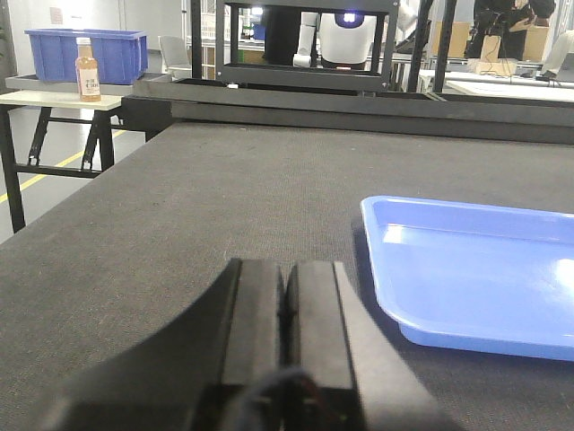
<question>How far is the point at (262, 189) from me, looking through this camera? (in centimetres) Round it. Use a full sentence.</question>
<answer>Looking through the camera, the point at (262, 189) is about 65 cm away.</answer>
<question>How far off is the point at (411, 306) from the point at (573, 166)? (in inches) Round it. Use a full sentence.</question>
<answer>In the real scene, the point at (573, 166) and the point at (411, 306) are separated by 25 in, point to point.</answer>
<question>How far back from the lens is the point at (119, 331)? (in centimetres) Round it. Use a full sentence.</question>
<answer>The range from the camera to the point at (119, 331) is 34 cm.</answer>
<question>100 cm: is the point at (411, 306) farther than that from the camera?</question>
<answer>No.</answer>
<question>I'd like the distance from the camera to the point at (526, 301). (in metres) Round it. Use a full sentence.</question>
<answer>Looking through the camera, the point at (526, 301) is about 0.41 m away.</answer>
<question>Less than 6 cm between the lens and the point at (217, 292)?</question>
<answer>No.</answer>
